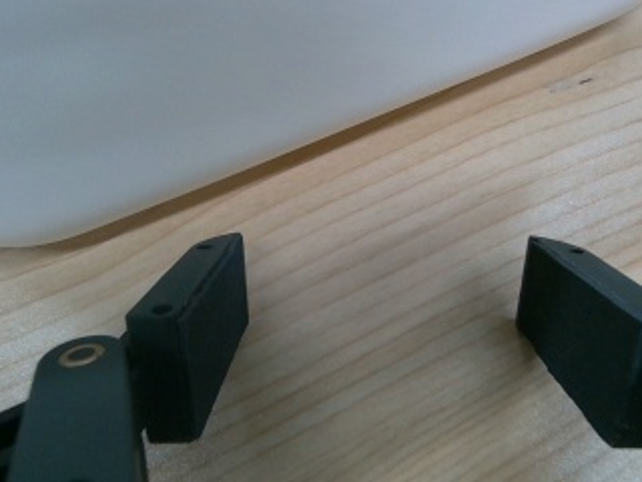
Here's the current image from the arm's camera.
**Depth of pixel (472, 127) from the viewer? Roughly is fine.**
13 centimeters from the camera.

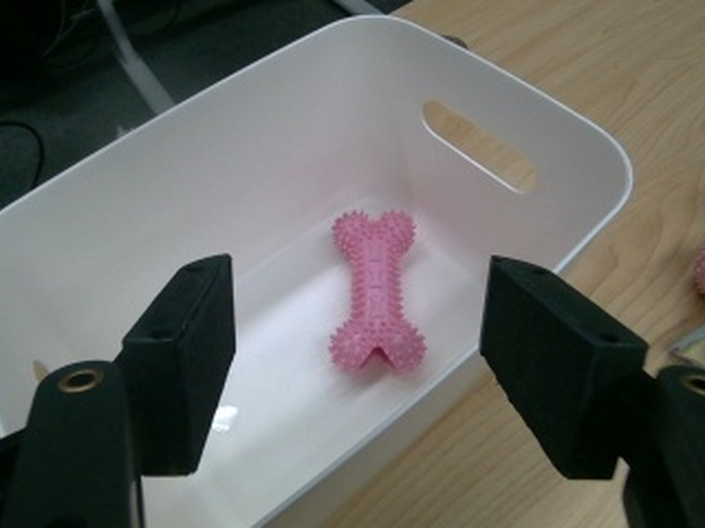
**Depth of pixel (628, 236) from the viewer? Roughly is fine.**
36 centimeters from the camera.

